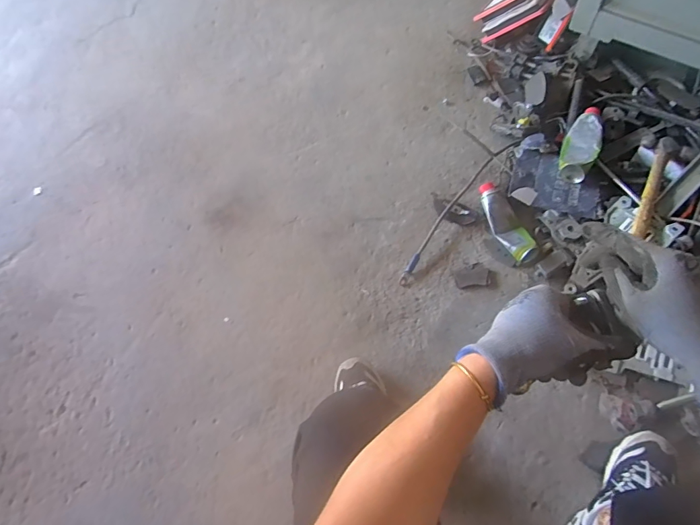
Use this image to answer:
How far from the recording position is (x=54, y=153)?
1264 millimetres

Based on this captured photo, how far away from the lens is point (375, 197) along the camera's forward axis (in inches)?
42.25

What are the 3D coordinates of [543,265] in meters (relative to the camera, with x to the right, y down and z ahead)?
(0.436, 0.005, 0.941)

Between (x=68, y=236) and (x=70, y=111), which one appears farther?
(x=70, y=111)

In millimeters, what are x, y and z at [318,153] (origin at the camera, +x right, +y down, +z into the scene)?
(-79, -291, 1131)

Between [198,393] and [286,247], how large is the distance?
0.371 m

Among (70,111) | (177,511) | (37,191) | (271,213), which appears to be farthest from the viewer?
(70,111)

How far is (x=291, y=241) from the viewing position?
105.0 cm

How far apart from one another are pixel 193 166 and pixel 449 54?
78.7 centimetres

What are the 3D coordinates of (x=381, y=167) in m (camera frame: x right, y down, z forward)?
(0.085, -0.248, 1.095)

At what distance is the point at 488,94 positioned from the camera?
110.3cm

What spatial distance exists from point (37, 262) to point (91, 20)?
2.858 ft

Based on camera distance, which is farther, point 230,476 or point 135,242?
point 135,242

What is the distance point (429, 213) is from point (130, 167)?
849 mm

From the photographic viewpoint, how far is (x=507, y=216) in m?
0.991

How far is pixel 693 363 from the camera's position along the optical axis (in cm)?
32.8

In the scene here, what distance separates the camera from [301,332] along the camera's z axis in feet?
3.224

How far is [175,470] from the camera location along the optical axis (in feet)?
2.979

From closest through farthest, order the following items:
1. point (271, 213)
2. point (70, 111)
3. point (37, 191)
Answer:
point (271, 213) < point (37, 191) < point (70, 111)

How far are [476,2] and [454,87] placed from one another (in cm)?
32.3

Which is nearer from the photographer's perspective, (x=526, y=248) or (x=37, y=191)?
(x=526, y=248)

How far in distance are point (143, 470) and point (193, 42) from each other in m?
1.199

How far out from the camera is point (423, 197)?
3.446ft
